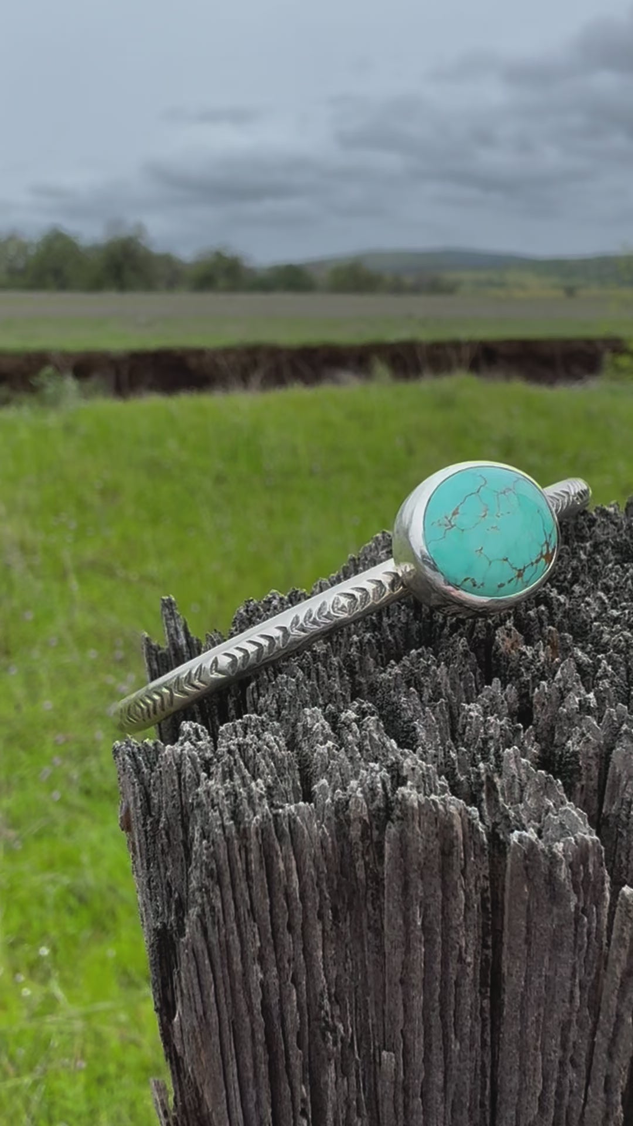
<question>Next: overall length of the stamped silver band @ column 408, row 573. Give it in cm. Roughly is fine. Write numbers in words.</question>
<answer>Six centimetres</answer>
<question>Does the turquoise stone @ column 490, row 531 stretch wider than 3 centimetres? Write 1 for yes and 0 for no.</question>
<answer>0</answer>
